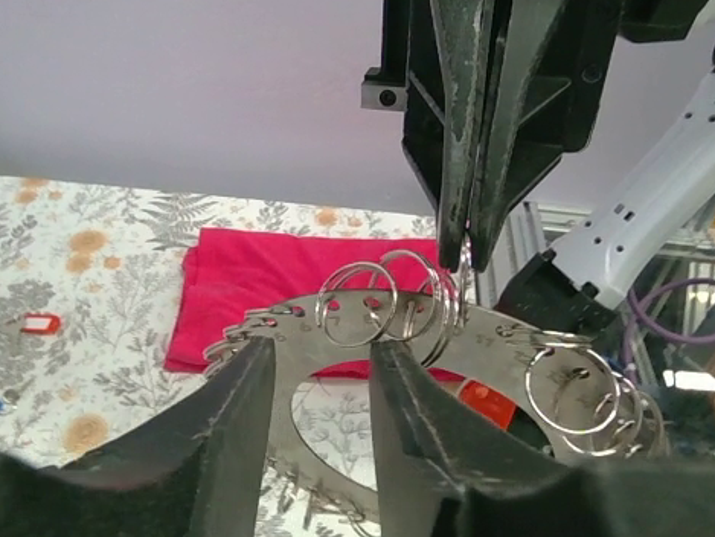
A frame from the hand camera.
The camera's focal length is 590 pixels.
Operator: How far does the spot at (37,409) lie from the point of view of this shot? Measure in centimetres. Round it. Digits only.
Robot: 54
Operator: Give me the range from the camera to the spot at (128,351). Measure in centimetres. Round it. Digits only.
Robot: 60
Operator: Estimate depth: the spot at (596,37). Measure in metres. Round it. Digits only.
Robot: 0.18
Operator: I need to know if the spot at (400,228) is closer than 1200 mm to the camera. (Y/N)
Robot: Y
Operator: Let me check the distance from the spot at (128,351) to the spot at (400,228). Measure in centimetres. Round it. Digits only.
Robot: 37
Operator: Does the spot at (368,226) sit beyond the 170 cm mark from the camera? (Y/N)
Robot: N
